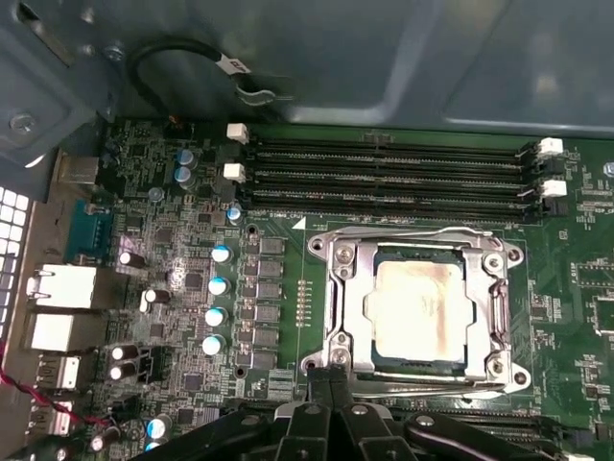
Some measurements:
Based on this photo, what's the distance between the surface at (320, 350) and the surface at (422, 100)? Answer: approx. 122mm
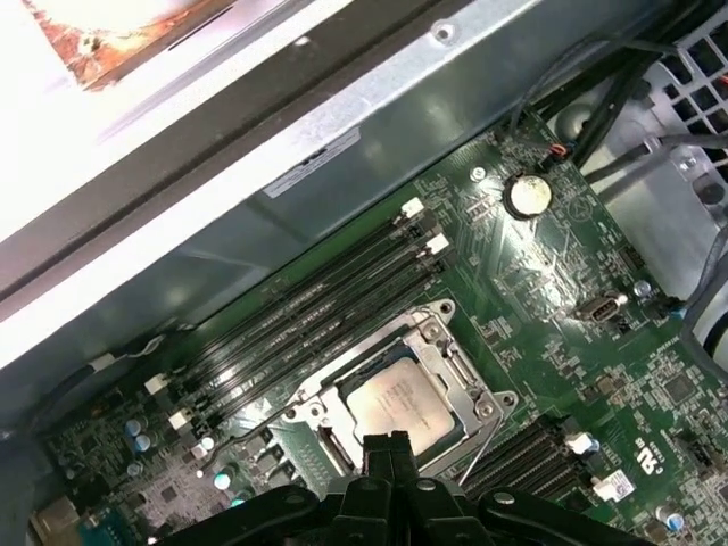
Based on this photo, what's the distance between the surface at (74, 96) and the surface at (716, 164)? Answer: approx. 351mm
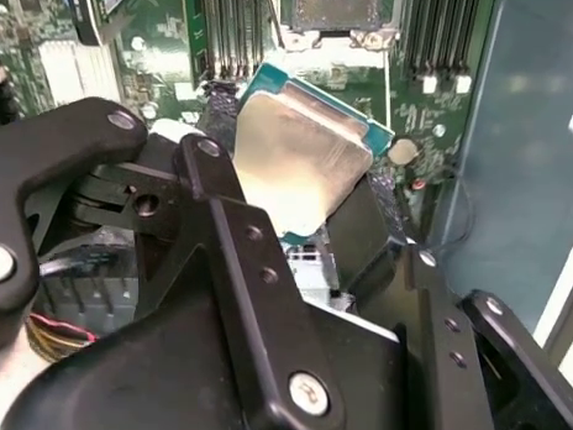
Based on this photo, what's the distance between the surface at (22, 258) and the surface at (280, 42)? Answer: approx. 252mm
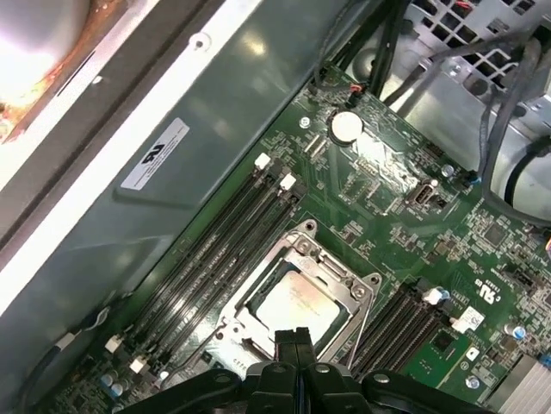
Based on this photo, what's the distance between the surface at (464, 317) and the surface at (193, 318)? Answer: approx. 179mm
